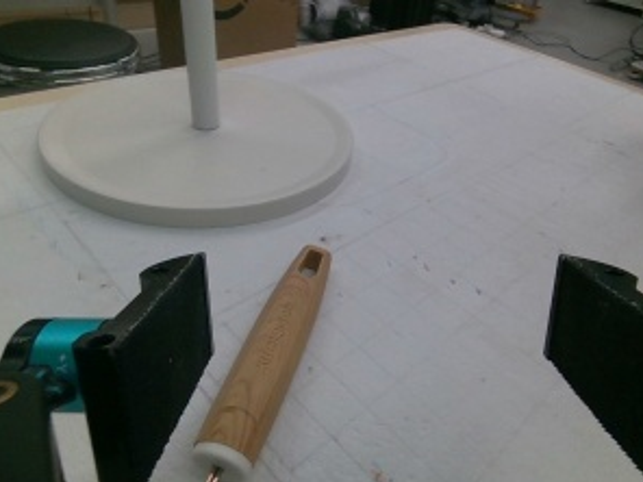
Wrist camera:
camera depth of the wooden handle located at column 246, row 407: 16.1 cm
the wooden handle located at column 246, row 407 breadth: 2.1 cm
